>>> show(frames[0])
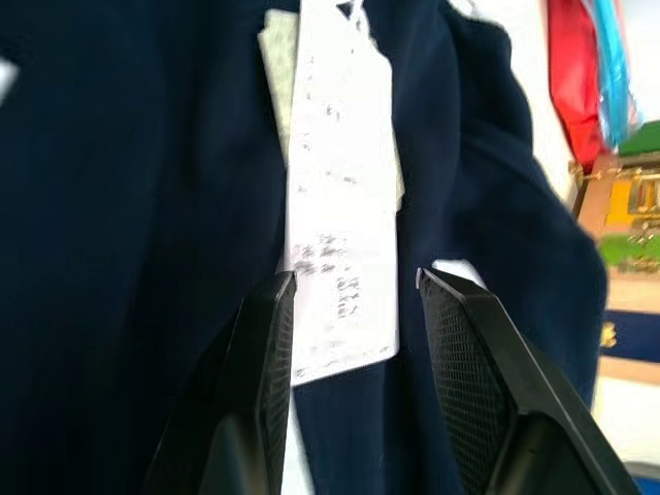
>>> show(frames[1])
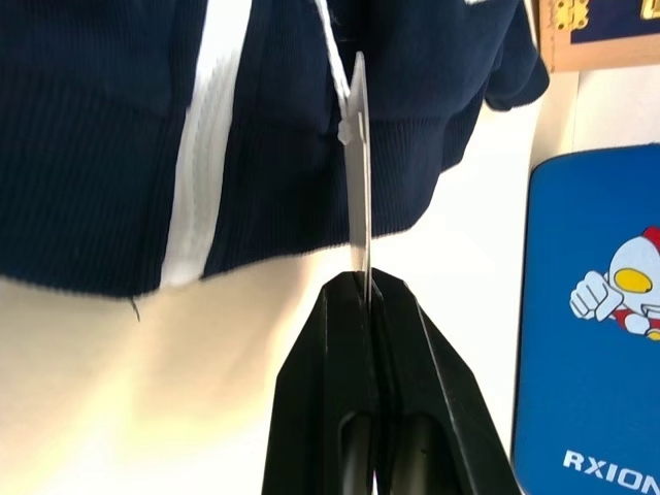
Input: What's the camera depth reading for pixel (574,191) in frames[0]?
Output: 0.501 meters from the camera.
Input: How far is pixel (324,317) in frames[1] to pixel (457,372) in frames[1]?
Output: Best guess: 0.024 meters.
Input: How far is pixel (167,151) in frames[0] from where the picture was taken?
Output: 0.101 meters from the camera.
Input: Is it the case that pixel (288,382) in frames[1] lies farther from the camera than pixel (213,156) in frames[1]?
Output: no
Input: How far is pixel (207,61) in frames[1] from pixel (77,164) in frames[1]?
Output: Estimated: 0.034 meters.
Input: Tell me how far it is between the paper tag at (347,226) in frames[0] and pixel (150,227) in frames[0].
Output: approx 0.062 meters
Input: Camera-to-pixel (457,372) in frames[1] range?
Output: Estimated at 0.065 meters.
